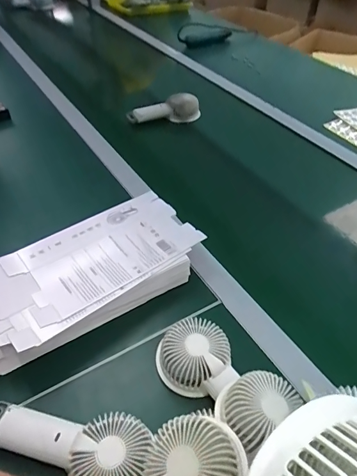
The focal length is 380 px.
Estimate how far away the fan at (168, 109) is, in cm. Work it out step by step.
Endpoints: (126, 114), (200, 114)
Real span ≈ 17.7 cm
Span in pixels = 200 − 126 = 74 px
Distance from the camera = focal length × real span ÷ span in pixels = 380 × 17.7 ÷ 74 = 90.9 cm
